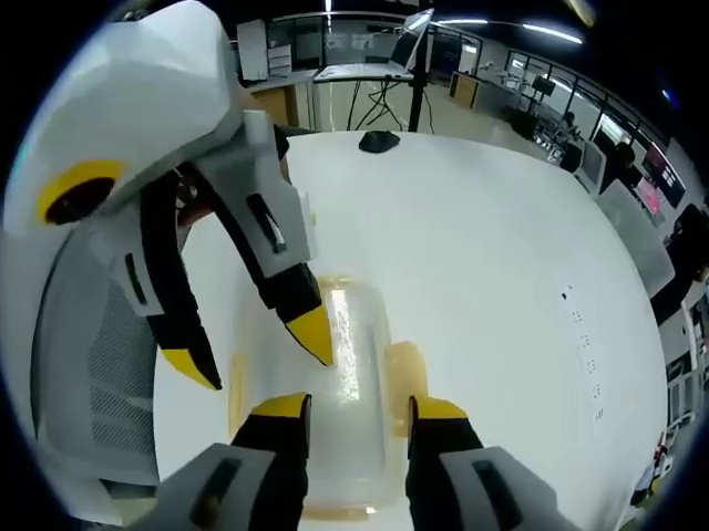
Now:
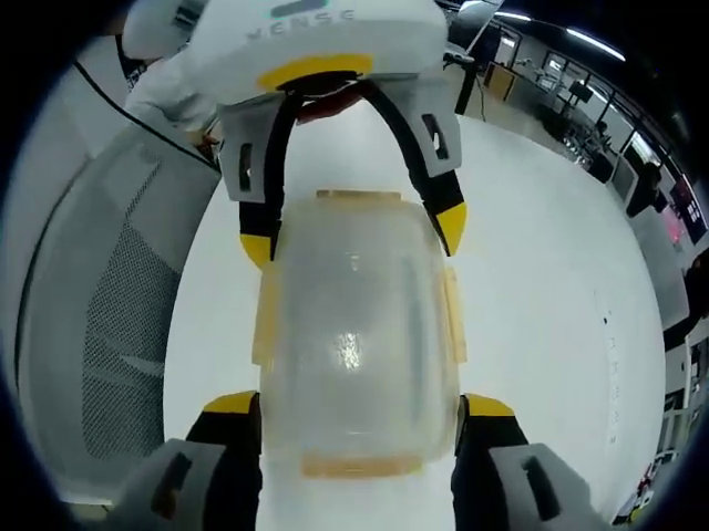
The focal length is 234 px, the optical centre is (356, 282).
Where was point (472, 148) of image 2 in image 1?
[410, 161]
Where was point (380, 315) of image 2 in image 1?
hidden
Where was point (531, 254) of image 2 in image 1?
[464, 245]
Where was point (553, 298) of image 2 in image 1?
[491, 280]
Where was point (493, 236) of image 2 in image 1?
[422, 234]
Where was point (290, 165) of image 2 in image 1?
hidden
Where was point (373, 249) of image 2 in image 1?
hidden
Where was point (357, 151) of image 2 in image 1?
[303, 181]
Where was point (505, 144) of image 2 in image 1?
[448, 150]
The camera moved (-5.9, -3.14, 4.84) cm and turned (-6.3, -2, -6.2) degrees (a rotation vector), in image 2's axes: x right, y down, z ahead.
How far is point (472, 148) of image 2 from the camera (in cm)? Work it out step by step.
Same point in image 1: (410, 161)
Lens distortion: too large to triangulate
Depth by eye ≈ 33.3 cm
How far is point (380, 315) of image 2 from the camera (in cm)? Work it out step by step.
Same point in image 1: hidden, so can't triangulate
Depth by eye ≈ 16.6 cm
